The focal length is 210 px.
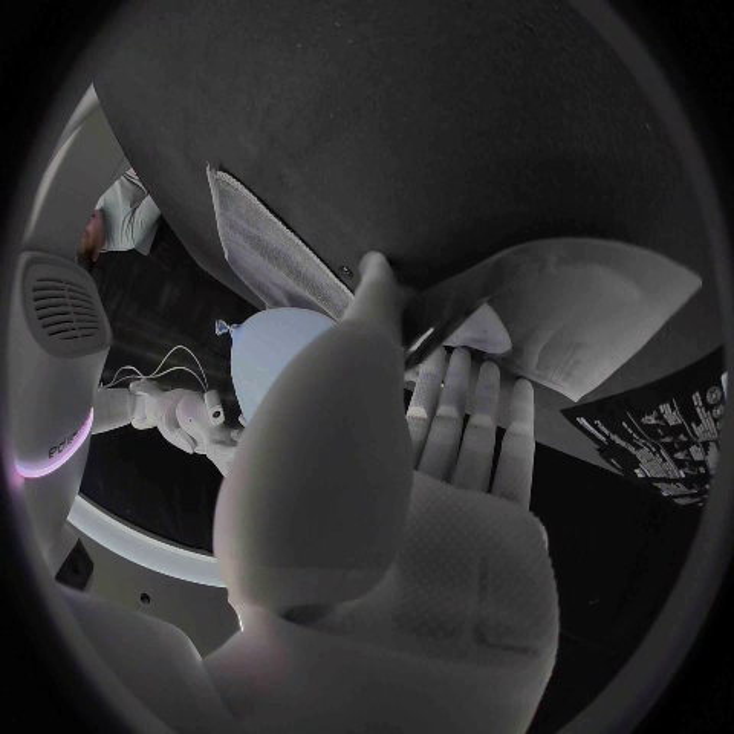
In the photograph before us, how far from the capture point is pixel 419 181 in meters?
0.07

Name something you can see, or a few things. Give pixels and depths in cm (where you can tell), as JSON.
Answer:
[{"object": "pale blue balloon", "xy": [272, 350]}, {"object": "grey towel", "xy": [260, 243], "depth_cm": 16.9}, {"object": "face mask", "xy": [574, 305]}]

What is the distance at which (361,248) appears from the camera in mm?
122

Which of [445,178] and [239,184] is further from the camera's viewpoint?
[239,184]

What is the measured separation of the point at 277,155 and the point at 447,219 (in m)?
0.09

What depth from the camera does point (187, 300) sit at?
94.6 centimetres

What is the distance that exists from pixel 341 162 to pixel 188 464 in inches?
62.55

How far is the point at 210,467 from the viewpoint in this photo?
1092mm

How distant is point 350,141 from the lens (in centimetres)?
6.3

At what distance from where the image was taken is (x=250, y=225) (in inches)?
5.78

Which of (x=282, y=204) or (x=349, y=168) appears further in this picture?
(x=282, y=204)

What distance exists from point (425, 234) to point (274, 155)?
0.09 metres

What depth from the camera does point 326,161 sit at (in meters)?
0.07

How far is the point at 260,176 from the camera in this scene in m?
0.10

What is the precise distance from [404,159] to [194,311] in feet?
4.69

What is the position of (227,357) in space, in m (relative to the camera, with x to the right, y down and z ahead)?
(-0.895, -0.056, 1.136)

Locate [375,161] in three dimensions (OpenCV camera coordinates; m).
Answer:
(0.003, -0.066, 0.067)
